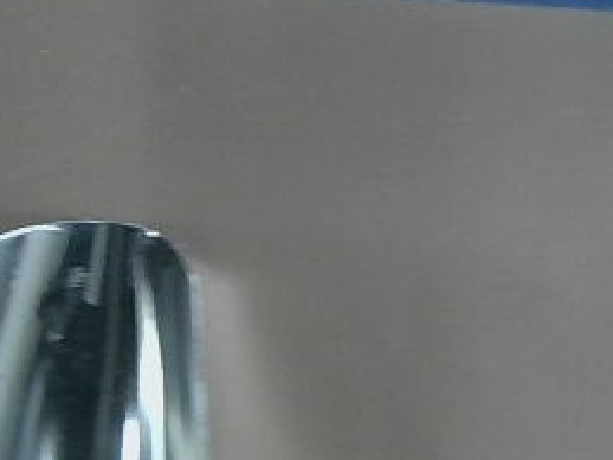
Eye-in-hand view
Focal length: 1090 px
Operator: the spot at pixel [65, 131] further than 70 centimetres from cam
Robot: No
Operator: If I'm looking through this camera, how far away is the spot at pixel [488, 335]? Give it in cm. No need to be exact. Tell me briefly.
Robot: Somewhere near 33 centimetres.
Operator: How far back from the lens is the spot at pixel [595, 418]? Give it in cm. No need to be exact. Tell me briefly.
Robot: About 33 centimetres.
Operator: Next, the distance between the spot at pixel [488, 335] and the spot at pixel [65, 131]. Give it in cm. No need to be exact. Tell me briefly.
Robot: approx 15 centimetres
